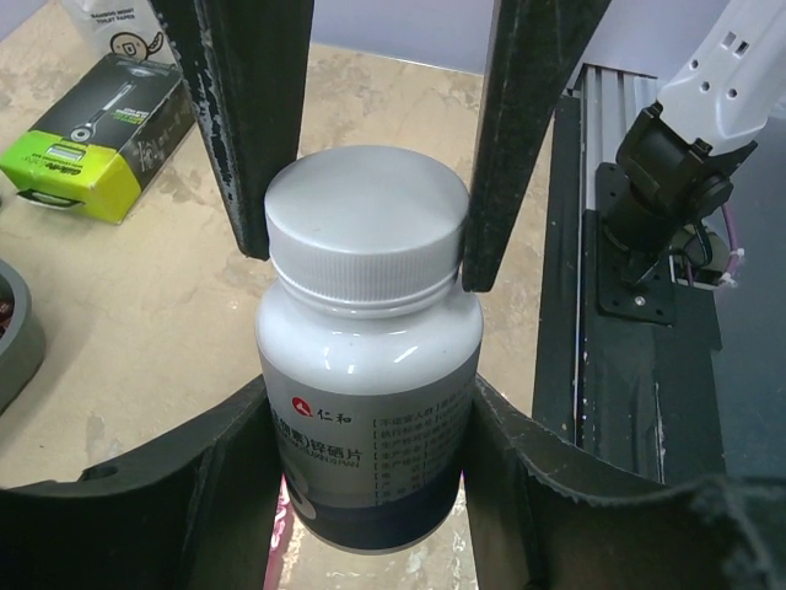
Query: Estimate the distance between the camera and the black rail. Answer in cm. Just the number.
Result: 45.8
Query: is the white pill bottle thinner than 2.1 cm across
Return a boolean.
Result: False
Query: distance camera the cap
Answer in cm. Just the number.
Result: 8.4
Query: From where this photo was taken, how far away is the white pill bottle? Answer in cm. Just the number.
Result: 8.9
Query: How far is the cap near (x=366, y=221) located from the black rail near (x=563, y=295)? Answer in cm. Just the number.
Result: 40.8
